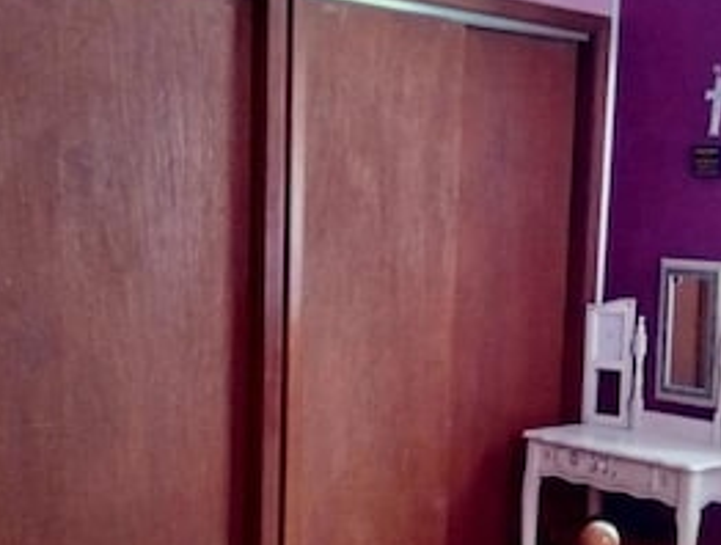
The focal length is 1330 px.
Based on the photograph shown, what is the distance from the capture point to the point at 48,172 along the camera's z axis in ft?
10.1

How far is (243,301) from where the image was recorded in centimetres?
343

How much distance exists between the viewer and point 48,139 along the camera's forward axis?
308 centimetres

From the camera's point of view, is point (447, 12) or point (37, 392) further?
point (447, 12)

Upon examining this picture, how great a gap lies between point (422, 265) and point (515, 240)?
0.38m

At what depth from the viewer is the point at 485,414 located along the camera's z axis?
4.00 meters

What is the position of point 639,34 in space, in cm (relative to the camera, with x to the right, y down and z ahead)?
(86, -73, 411)

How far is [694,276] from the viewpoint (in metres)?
3.92

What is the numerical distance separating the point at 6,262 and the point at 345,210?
3.13 feet

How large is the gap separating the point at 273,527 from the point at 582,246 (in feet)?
4.50

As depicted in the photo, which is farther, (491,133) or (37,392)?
(491,133)

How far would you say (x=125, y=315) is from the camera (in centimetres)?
322

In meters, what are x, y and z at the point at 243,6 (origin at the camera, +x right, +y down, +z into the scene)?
(-0.28, -0.65, 3.40)

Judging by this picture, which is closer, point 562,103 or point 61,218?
point 61,218

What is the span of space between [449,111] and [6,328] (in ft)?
4.68

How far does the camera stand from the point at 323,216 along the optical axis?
357cm

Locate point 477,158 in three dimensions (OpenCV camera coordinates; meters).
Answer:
(0.34, -0.33, 3.90)

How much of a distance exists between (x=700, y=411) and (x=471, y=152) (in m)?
1.02

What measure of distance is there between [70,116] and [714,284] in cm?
189

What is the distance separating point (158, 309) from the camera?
3.28 m
